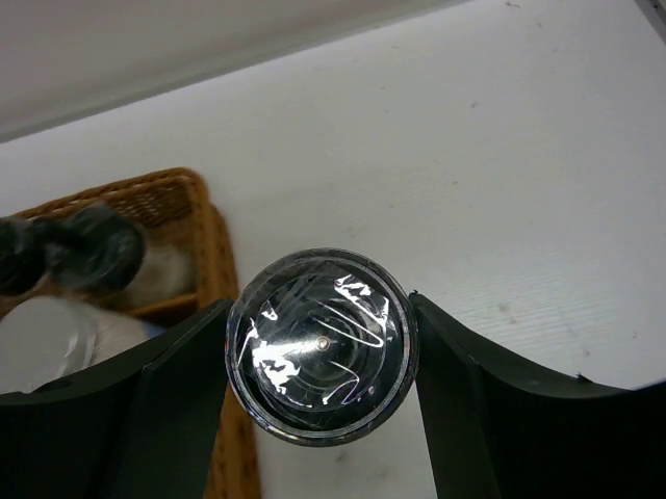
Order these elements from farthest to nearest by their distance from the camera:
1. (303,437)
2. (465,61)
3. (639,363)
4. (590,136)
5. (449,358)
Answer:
(465,61) > (590,136) > (639,363) > (303,437) > (449,358)

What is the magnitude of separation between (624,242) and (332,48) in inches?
14.13

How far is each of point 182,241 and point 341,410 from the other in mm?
323

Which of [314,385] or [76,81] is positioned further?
[76,81]

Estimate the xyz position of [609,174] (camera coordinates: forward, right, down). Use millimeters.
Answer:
(354, 240, -69)

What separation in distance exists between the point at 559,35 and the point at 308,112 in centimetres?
27.1

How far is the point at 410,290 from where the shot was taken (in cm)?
35.1

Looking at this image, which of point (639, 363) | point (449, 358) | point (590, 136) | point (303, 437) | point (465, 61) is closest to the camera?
point (449, 358)

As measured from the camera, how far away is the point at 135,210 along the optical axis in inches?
15.38

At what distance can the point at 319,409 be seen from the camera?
4.69 inches

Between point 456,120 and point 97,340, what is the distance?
14.08 inches

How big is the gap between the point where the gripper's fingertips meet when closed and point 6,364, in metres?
0.187

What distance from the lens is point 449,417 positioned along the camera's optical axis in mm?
96

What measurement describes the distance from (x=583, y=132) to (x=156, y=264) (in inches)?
15.38

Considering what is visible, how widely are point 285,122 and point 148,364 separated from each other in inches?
15.52

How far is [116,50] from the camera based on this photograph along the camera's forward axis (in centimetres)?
45.3

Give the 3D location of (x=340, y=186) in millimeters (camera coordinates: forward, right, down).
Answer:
(401, 6, -65)

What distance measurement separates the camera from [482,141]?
0.389 meters

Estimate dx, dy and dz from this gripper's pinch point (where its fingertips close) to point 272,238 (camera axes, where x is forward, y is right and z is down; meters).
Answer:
(0.245, -0.055, -0.033)

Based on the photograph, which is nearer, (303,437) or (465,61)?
(303,437)

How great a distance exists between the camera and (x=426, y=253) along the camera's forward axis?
1.179ft

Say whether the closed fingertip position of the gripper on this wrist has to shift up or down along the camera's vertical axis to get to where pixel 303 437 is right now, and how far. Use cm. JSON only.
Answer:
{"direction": "down", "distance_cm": 3.4}

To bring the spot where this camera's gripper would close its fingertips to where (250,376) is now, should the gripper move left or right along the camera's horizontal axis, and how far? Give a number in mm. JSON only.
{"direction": "left", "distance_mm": 21}

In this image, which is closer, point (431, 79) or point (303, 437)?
point (303, 437)

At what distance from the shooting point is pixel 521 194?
362 mm

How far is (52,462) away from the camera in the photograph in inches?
2.23

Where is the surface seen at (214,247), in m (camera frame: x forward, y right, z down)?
(0.336, -0.098, -0.004)
